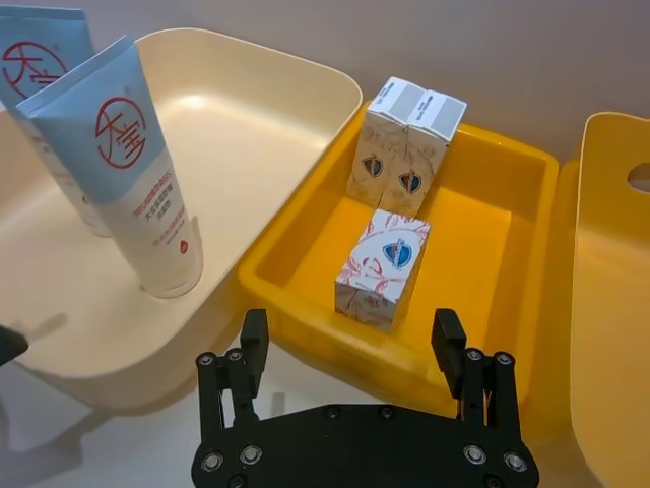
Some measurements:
For the spot at x=387, y=283 and the spot at x=595, y=121, which is farther from the camera?
Answer: spot at x=595, y=121
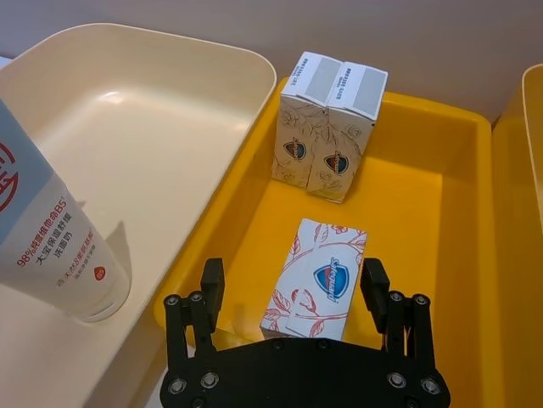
For the spot at x=484, y=137 and the small yellow bin at x=416, y=212, which is farther from the camera?
Answer: small yellow bin at x=416, y=212
